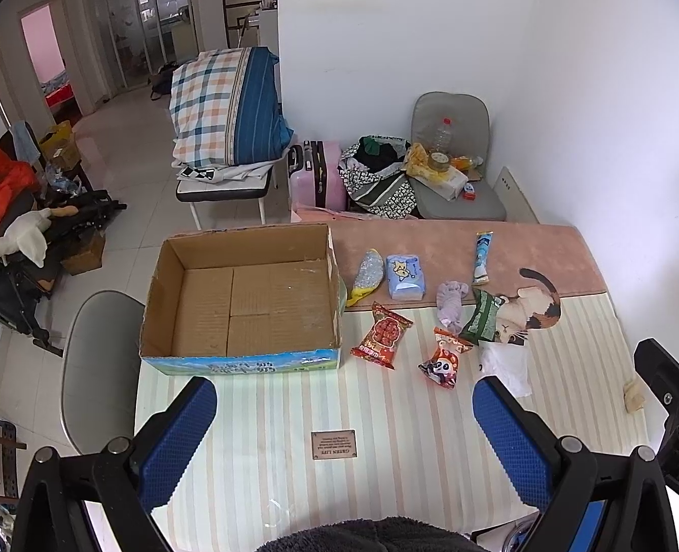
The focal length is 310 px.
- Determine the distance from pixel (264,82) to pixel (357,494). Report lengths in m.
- approximately 1.398 m
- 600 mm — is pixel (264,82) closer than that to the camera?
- no
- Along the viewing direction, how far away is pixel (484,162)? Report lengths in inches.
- approximately 50.9 in
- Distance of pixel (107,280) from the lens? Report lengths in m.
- approximately 1.409 m
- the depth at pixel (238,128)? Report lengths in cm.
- approximately 110.3 cm
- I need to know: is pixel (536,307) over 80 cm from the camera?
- no
